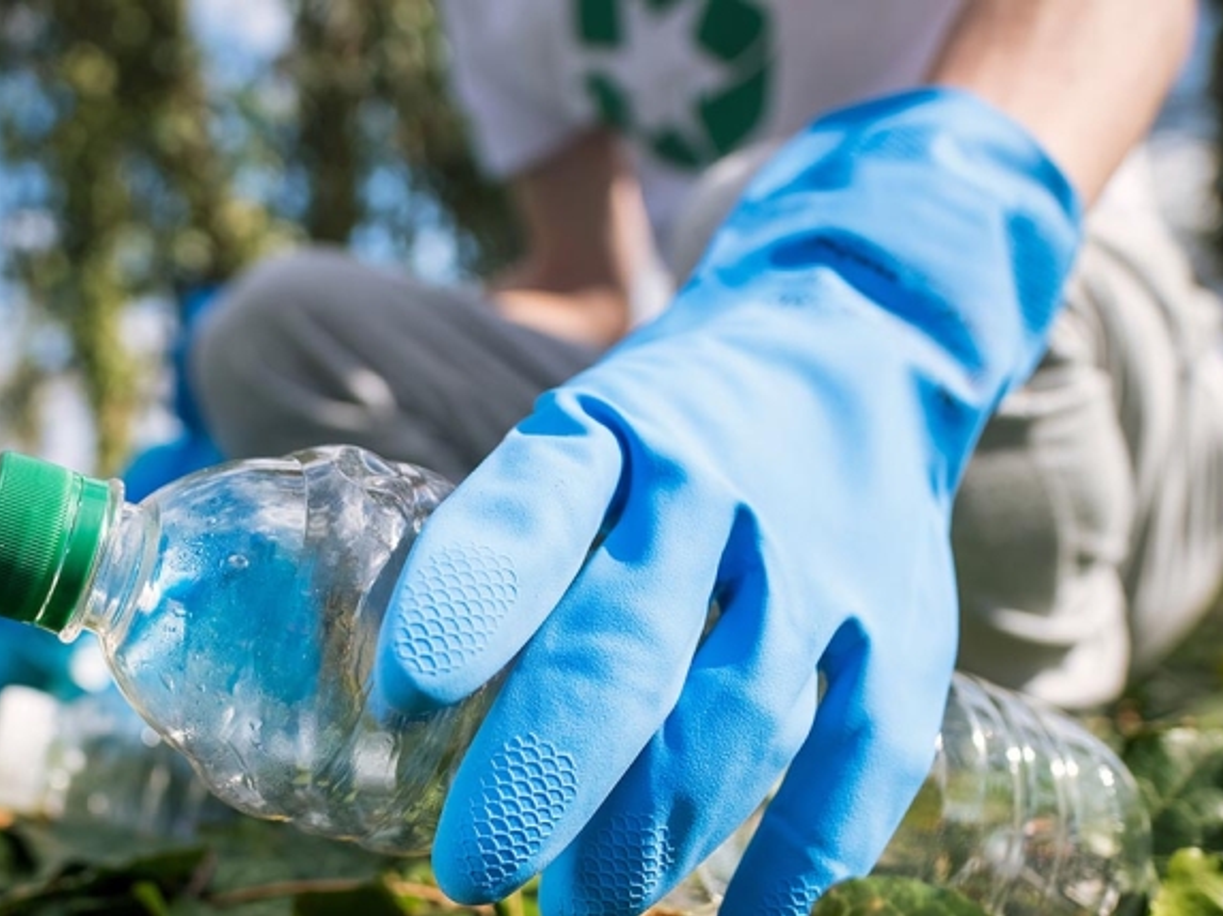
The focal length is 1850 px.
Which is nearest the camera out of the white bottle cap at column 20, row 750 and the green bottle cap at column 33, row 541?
The green bottle cap
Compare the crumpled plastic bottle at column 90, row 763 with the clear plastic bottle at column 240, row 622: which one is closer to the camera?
The clear plastic bottle
